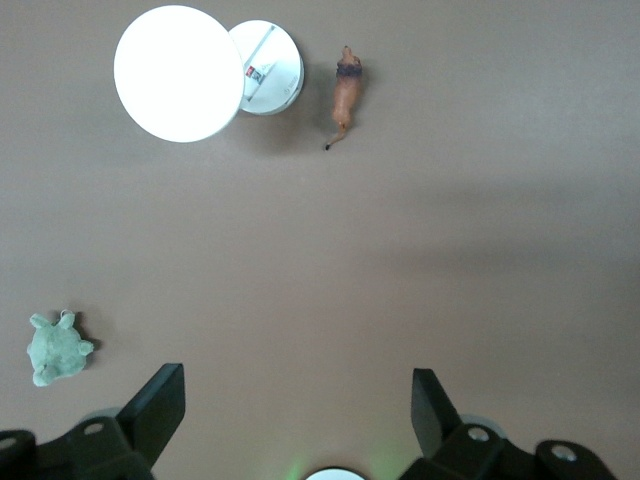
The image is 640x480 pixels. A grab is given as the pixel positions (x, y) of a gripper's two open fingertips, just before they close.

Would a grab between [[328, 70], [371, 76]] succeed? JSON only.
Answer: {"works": true}

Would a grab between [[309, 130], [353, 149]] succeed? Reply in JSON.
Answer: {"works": false, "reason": "misses"}

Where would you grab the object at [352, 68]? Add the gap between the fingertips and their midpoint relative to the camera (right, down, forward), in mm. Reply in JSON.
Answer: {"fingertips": [[327, 93], [364, 100]], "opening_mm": 51, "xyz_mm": [31, -197, 517]}

